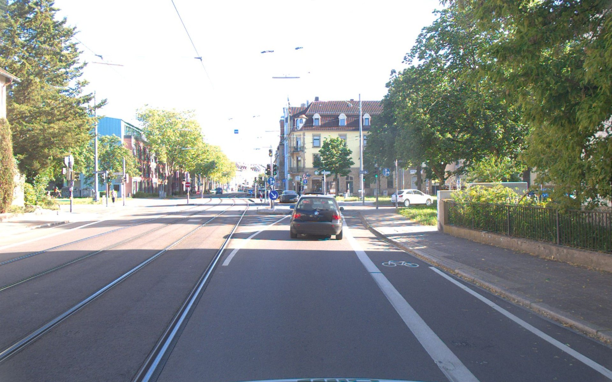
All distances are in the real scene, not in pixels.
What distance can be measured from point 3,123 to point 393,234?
71.9 ft

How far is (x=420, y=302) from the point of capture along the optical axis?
7.25 metres

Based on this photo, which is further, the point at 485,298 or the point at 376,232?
the point at 376,232

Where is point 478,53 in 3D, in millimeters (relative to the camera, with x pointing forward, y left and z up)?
(8018, -2605, 2003)

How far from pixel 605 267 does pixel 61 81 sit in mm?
34190

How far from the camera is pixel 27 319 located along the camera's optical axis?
6.16 m

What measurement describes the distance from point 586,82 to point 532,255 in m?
4.91

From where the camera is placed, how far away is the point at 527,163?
1185 cm

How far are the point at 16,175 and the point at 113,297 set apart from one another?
24.1 metres

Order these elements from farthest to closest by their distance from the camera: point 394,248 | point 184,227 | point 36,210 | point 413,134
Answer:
point 36,210 > point 413,134 > point 184,227 > point 394,248

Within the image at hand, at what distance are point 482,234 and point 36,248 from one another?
1251cm

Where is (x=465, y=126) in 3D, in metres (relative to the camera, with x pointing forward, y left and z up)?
(29.93, -8.99, 3.42)

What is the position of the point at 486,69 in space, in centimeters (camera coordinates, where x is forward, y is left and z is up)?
(812, -278, 178)

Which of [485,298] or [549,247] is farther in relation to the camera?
[549,247]

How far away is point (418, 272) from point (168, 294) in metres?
4.80

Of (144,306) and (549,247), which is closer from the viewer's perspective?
(144,306)

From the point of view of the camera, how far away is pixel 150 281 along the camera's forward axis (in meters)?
8.74

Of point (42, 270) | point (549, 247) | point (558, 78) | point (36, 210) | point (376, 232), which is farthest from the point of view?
point (36, 210)

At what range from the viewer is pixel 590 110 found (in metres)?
7.66

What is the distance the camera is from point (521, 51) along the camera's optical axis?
7.96 metres

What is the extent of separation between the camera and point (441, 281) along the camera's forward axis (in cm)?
895

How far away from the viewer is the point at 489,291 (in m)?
8.11

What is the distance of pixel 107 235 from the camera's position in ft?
57.8
